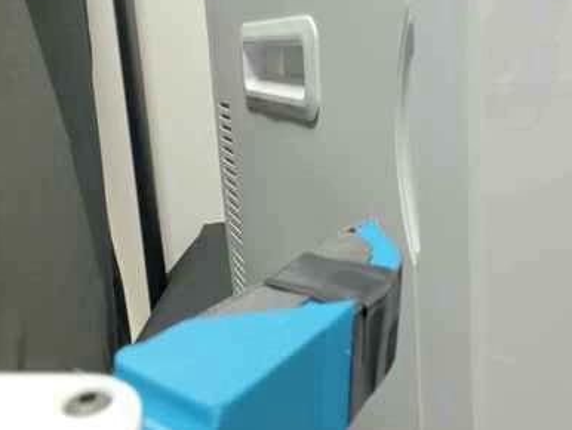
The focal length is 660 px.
> What's the distance to the point at (82,168) from the camera position, in m? Number only.
1.13
> How far back from the lens is the point at (58,92), in m? Number only.
1.09
> Estimate how far the point at (144,5) lies from the point at (120,63) in the physical scene. In m, please. Number only.
0.12
> What depth does the camera see the point at (120,63) at, in m? Number only.
1.30
> Distance, the point at (187,58) to the point at (82,168), in m? Number only.
0.33
> what is distance of the point at (187,58) to the camera
In m, please. Number only.
1.31
> How far from the camera would you say the point at (141,227) is, in m? Number only.
1.38
> how far is it the point at (58,92) to the point at (143,82)
In m, please. Number only.
0.27
